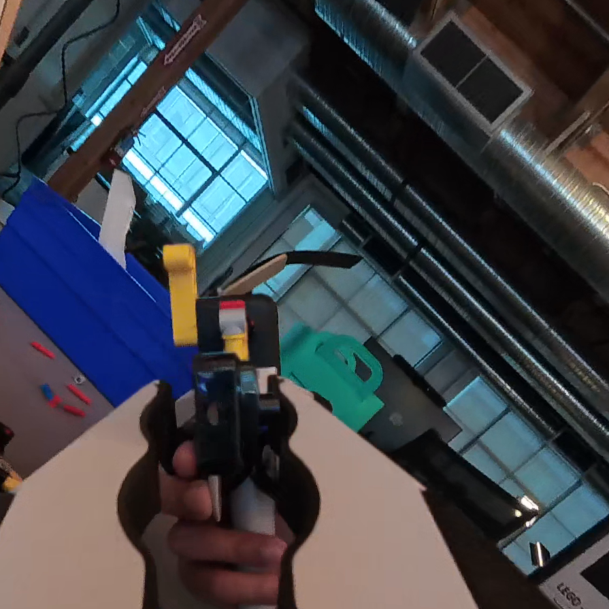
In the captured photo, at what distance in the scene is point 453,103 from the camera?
3751mm

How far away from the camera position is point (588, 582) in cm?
71.0

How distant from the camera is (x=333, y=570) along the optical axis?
0.07 m

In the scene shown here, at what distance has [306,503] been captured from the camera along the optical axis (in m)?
0.09

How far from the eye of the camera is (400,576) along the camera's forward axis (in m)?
0.07

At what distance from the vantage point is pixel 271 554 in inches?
9.89
